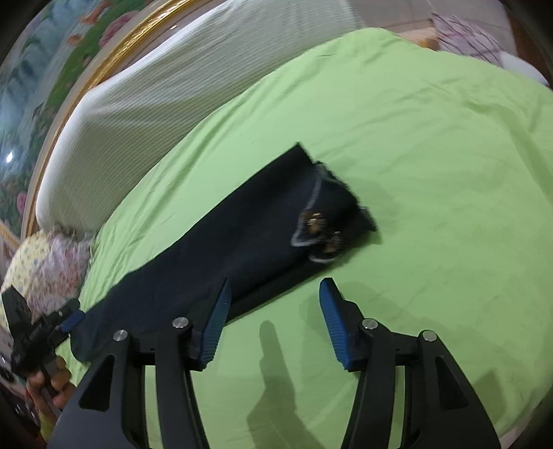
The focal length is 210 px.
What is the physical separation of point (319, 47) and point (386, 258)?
57.7cm

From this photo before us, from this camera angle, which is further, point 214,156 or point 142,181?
point 142,181

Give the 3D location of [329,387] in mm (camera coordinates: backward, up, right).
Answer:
(-93, -94, 31)

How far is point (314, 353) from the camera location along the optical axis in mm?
112

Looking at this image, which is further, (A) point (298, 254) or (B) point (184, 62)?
(B) point (184, 62)

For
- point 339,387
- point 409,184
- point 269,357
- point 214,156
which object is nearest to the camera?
point 339,387

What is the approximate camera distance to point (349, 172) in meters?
0.19

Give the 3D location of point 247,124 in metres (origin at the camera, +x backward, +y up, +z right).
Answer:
(-0.394, 0.201, -0.058)

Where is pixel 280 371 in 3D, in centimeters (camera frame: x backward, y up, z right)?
(-11.4, -9.4, 0.3)

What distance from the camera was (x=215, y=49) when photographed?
1.334 feet

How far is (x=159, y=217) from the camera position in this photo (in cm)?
39.2

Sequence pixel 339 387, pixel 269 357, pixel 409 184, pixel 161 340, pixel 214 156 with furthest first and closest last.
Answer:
pixel 214 156
pixel 409 184
pixel 269 357
pixel 339 387
pixel 161 340

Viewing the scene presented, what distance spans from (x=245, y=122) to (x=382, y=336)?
42.8 cm

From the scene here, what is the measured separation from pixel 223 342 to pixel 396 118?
0.29 m

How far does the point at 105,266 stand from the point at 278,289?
0.57 metres

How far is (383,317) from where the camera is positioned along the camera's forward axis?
10.5cm

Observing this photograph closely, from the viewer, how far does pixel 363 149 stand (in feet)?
0.65

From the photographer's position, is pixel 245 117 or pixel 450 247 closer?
pixel 450 247

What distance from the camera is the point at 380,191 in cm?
15.9

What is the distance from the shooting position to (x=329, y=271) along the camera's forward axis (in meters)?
0.14

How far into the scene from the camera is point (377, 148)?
0.19 metres

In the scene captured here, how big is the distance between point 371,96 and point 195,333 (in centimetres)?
33.4

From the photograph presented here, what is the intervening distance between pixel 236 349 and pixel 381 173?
188 millimetres
